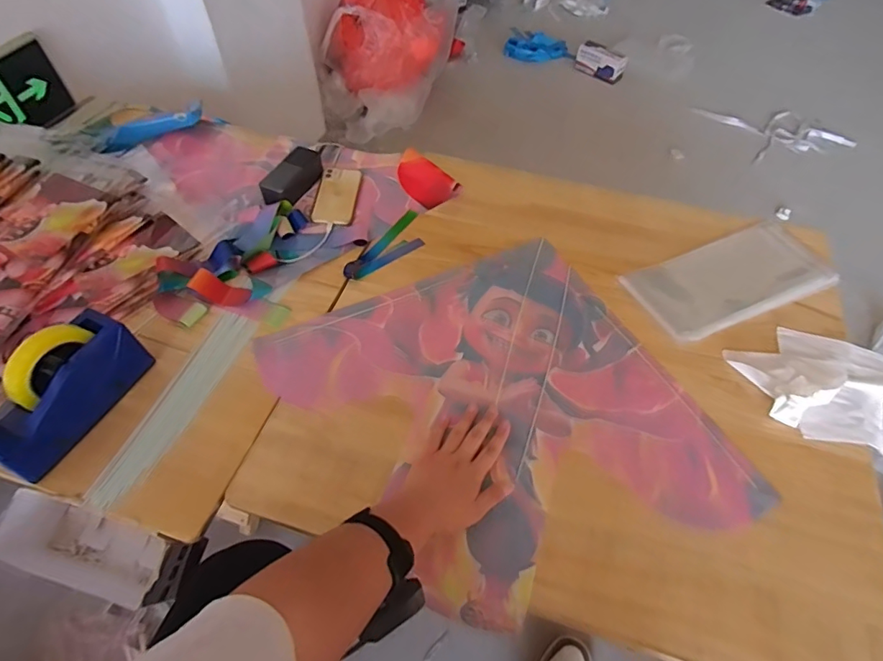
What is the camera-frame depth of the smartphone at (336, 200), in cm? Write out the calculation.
Edges: (342, 168), (330, 224)
Real span across the line of sight ≈ 11.1 cm
Span in the image = √((342 - 330)² + (224 - 168)²) = 57 px
Focal length ≈ 500 px
Depth = focal length · real span / span in the image = 500 · 11.1 / 57 = 97.4 cm
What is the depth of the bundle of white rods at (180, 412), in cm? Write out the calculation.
Edges: (245, 316), (99, 509)
Real span across the line of sight ≈ 33.8 cm
Span in the image = √((245 - 99)² + (509 - 316)²) = 242 px
Depth = focal length · real span / span in the image = 500 · 33.8 / 242 = 69.8 cm
